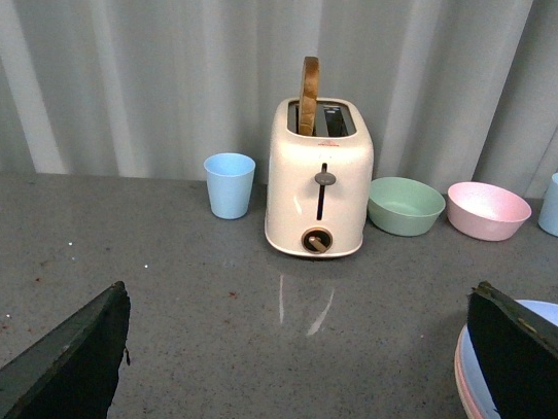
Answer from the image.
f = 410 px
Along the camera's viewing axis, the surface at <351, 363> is 42.6 cm out.
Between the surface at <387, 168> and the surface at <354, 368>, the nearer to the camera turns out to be the surface at <354, 368>.
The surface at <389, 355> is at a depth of 43.9 cm.
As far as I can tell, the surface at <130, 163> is 73.8 cm from the camera.
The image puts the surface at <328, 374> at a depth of 41.3 cm.
